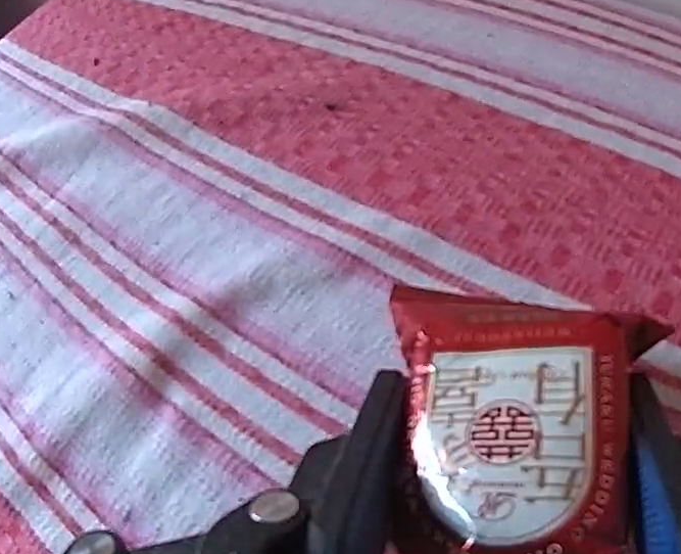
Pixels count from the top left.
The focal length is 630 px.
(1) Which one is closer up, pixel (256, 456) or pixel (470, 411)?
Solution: Looks like pixel (470, 411).
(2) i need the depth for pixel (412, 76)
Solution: 20.4 cm or so.
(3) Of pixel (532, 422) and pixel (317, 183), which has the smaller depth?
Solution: Pixel (532, 422) is the nearer one.
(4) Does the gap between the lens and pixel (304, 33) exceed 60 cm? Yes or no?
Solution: No.
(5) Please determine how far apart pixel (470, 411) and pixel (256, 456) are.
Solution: About 6.1 cm, straight-line.
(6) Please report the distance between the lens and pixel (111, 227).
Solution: I'd say 18.6 cm.
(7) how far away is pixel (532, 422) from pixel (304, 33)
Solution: It comes to 18.6 cm.
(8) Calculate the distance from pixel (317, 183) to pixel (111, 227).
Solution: I'd say 6.6 cm.
